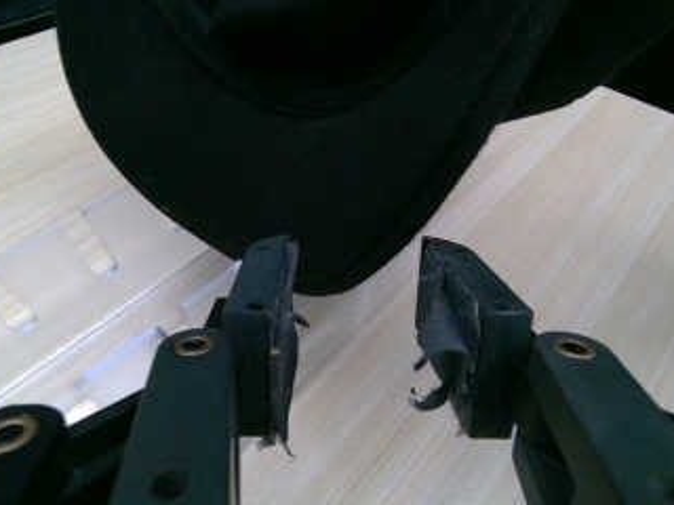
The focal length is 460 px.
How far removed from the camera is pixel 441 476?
194 millimetres

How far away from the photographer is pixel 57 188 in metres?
0.286

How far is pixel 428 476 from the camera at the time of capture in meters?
0.193

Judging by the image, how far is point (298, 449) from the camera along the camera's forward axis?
0.645 ft

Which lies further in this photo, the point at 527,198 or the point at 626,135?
the point at 626,135

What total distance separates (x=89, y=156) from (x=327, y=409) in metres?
0.237

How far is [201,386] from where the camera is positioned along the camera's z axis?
63mm

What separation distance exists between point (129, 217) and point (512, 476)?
0.653 ft

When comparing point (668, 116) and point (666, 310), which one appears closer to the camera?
point (666, 310)

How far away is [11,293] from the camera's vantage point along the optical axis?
17.3 cm

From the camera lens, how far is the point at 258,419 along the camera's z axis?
0.080 metres

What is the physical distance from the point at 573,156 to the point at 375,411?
247 mm

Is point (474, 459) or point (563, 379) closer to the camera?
point (563, 379)

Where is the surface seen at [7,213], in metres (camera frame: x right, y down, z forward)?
(-0.202, -0.024, 0.269)

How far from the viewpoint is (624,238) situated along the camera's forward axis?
0.288 meters

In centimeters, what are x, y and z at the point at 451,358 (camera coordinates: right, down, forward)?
(2.1, 2.0, 8.6)

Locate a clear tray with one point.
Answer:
(30,285)

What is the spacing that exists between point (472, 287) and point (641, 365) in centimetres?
20.1
